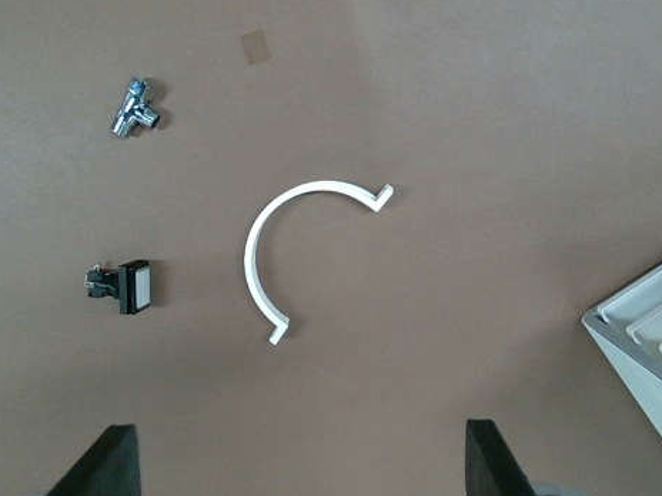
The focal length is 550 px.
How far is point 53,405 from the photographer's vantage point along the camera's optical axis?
1.979ft

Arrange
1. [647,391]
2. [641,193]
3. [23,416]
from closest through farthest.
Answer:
1. [647,391]
2. [641,193]
3. [23,416]

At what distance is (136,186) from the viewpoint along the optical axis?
55.8 cm

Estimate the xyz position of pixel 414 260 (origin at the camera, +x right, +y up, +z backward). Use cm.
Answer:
(8.5, -1.2, -56.4)

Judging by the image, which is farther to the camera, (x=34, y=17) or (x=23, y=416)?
(x=23, y=416)

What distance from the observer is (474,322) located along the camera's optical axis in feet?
1.885

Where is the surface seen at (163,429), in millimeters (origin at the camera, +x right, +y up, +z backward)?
(-180, -195, -604)

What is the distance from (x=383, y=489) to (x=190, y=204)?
369 mm

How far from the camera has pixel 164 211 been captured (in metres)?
0.562

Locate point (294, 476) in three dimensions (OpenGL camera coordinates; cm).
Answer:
(-3.9, -24.8, -61.1)

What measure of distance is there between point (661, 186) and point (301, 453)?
46.5 cm

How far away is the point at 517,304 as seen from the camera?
570 millimetres

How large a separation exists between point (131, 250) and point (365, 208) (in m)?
0.243

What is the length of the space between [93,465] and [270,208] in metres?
0.425

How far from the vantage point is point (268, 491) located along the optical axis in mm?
614

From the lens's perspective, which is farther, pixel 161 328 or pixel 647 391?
pixel 161 328

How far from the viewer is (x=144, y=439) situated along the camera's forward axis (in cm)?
60.7

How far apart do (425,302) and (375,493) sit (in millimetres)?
221

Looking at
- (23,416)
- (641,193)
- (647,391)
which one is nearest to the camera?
(647,391)

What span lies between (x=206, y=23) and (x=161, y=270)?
0.250 metres

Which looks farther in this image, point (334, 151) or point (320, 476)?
point (320, 476)

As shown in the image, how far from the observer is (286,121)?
21.35 inches

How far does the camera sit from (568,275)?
0.563 m
